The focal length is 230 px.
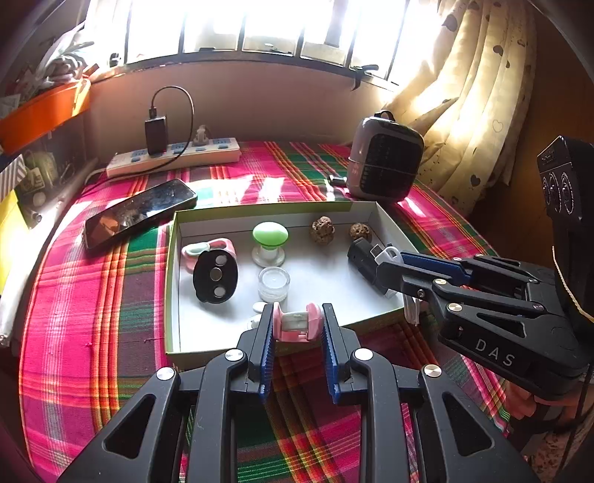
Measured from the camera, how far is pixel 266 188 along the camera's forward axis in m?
0.325

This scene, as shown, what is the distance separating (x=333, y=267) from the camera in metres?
0.235

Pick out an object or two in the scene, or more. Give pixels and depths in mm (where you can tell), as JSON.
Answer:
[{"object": "pink clip", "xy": [297, 322], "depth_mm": 108}, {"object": "shallow green-edged box", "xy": [172, 282], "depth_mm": 163}, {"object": "clear small jar", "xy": [274, 283]}, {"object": "dark phone", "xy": [139, 212], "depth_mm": 232}, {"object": "white power strip", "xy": [210, 155], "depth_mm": 352}, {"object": "black oval disc", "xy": [215, 276], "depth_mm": 173}]

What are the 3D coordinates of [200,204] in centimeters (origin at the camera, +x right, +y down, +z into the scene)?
(-12.5, -6.3, 27.5)

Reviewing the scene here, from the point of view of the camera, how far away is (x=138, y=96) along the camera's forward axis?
332mm

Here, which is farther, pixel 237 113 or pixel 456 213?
pixel 237 113

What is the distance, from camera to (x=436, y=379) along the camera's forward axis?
5.9cm

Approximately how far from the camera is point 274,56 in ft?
1.248

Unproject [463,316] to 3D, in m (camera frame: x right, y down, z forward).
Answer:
(0.071, 0.027, 0.076)

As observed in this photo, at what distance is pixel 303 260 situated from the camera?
23.4cm

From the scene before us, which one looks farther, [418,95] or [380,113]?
[418,95]

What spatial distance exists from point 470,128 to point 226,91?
75.4 centimetres

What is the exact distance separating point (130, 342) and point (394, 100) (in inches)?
27.26

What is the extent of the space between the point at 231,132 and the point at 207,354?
1.681 ft

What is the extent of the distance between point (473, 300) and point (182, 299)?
207 millimetres

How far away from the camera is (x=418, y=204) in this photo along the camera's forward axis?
0.394 meters

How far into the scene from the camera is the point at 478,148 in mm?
603
